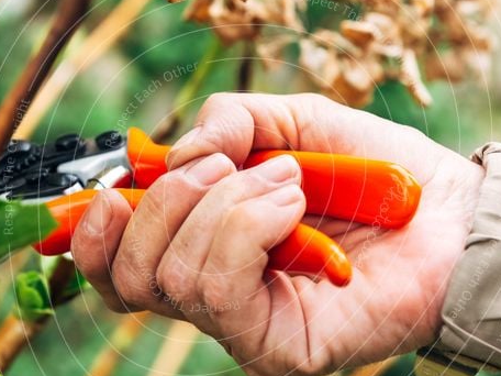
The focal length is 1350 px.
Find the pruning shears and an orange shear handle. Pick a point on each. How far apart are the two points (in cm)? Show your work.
Pruning shears: at (146, 164), depth ≈ 44.5 cm
Orange shear handle: at (280, 256), depth ≈ 42.6 cm
Offset in the image plane ≈ 5.3 cm
Depth offset = 44.5 - 42.6 = 1.9 cm
Total distance = √(offset in the image plane² + depth offset²) = √(5.3² + 1.9²) = 5.6 cm
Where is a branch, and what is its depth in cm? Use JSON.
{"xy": [29, 84], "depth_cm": 41.1}
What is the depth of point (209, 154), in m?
0.43
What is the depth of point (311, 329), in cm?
44.8
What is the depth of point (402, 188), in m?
0.43
